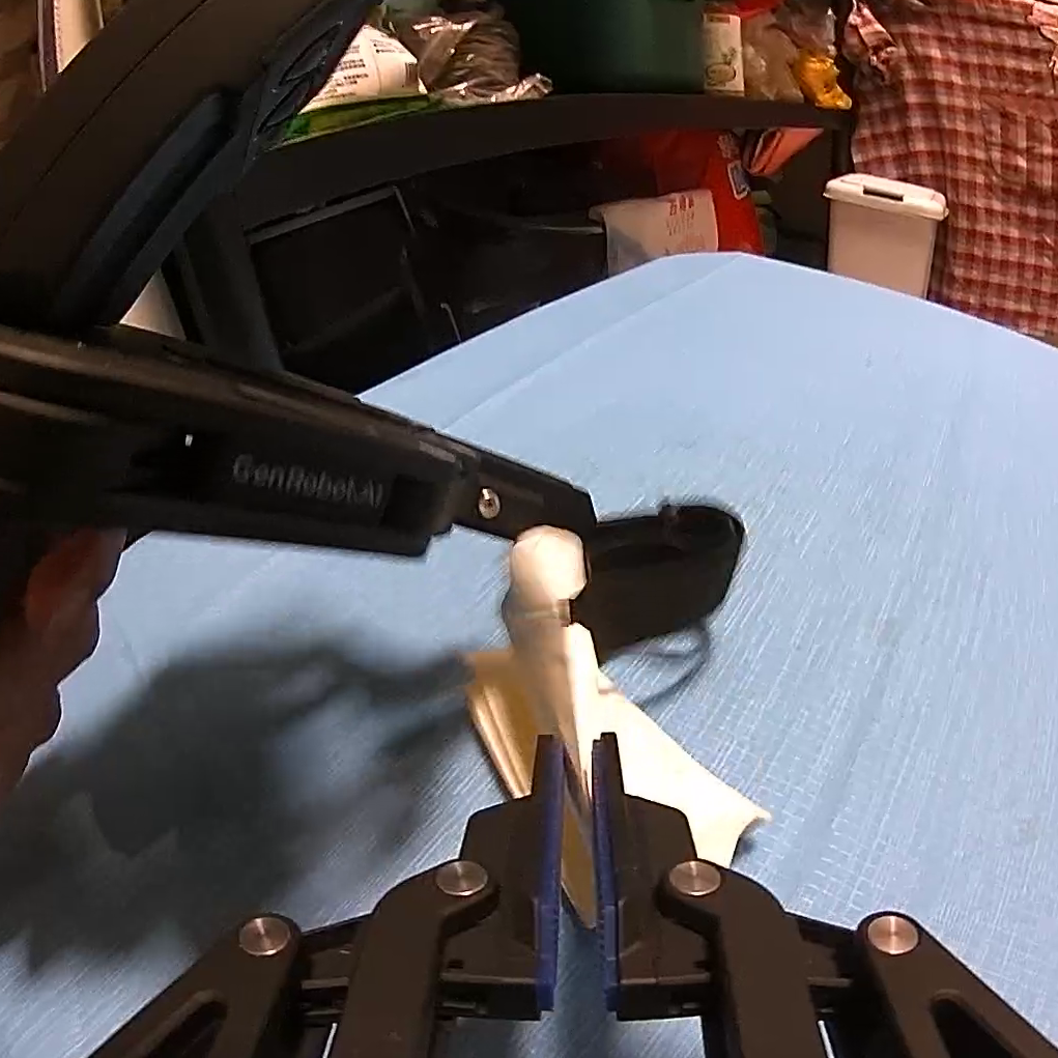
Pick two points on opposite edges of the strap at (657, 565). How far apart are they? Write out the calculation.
True span ≈ 3.3 cm
Edges: (640, 515), (680, 632)
Span in the image = √((680 - 640)² + (632 - 515)²) = 124 px
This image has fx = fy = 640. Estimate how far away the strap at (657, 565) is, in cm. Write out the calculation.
Distance from the camera = focal length × true span / span in the image = 640 × 3.3 / 124 = 17.0 cm
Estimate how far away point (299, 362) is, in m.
0.494
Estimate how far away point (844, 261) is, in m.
0.862
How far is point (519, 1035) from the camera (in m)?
0.118
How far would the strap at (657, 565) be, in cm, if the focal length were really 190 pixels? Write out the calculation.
Distance from the camera = focal length × true span / span in the image = 190 × 3.3 / 124 = 5.1 cm
